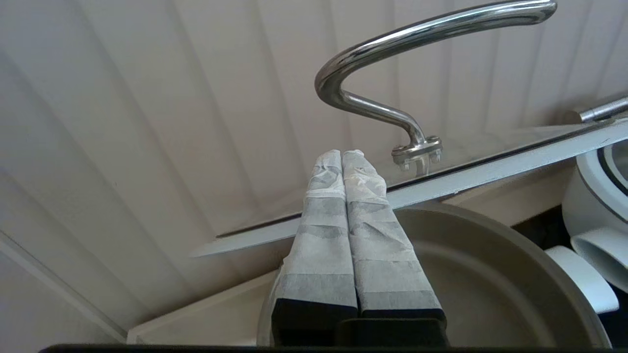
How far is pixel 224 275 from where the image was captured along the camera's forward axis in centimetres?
51.4

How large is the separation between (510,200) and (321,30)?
1.410 ft

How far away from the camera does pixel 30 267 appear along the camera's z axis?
398mm

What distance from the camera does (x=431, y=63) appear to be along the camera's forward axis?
0.421 metres

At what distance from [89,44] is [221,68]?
119 millimetres

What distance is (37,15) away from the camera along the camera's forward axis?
27.2cm

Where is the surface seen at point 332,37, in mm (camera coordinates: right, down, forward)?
(21, -164, 363)

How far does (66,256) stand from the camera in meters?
0.409

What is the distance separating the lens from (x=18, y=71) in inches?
11.41

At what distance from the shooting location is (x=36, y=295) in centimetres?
40.7

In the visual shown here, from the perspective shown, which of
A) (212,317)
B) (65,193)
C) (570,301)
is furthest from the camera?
(212,317)

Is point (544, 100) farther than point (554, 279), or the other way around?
point (544, 100)

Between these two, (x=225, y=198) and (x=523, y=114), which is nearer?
(x=225, y=198)

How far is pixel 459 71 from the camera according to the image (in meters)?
0.441

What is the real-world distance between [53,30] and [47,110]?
0.079m

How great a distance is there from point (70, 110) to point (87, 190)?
0.324 feet

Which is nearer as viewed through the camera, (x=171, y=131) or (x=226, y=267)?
(x=171, y=131)

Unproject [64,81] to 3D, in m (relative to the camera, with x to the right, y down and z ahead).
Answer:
(-0.241, -0.095, 0.304)

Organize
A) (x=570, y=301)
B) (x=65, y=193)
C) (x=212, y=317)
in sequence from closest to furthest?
(x=570, y=301) < (x=65, y=193) < (x=212, y=317)

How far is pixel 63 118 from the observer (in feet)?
1.054

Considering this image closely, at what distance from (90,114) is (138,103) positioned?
4.9cm

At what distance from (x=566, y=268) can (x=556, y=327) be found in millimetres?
67

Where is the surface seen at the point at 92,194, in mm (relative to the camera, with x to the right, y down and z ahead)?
(-263, 16, 376)
